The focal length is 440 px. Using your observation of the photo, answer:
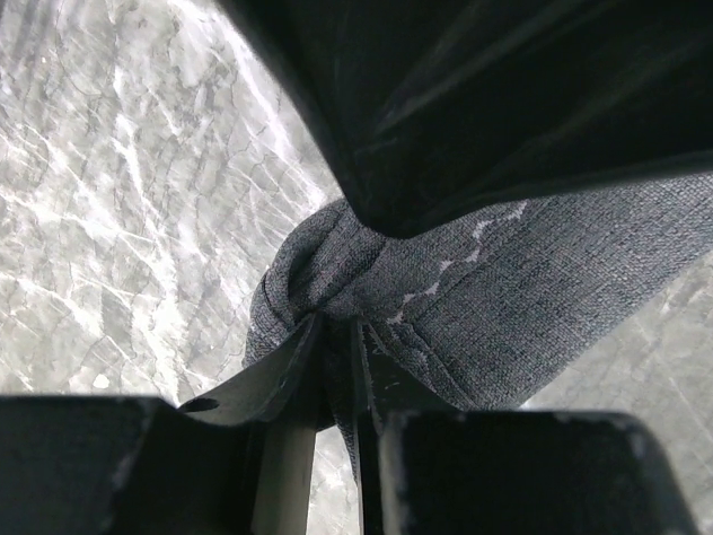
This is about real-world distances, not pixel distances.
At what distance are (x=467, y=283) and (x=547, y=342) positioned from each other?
0.092ft

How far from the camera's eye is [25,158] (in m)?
0.164

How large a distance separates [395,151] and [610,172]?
0.104ft

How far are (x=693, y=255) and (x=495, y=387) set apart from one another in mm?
65

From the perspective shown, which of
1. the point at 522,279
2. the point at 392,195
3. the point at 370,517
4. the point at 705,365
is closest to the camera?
the point at 370,517

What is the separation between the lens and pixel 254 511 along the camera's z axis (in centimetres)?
6.5

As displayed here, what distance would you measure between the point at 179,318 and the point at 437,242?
10.5cm

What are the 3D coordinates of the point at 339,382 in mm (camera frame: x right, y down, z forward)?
(-6, 37, 143)

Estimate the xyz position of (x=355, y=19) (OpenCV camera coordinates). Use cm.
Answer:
(0.0, -3.0, 5.4)

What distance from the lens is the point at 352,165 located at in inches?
3.02

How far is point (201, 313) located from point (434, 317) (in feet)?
0.294

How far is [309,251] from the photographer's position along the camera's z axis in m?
0.145

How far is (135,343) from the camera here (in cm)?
17.7

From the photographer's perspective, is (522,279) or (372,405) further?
(522,279)

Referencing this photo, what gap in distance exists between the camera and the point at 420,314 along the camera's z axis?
14.1 cm

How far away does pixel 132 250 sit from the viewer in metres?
0.167

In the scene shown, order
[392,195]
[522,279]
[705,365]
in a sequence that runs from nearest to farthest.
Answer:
[392,195], [522,279], [705,365]

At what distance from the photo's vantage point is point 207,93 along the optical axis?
5.89 inches

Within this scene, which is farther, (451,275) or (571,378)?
(571,378)

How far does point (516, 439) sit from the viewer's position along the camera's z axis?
32 millimetres

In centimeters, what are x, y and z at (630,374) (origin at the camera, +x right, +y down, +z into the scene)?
(9.5, 3.7, 15.3)

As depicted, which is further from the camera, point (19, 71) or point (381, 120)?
point (19, 71)

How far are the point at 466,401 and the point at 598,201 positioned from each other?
68mm
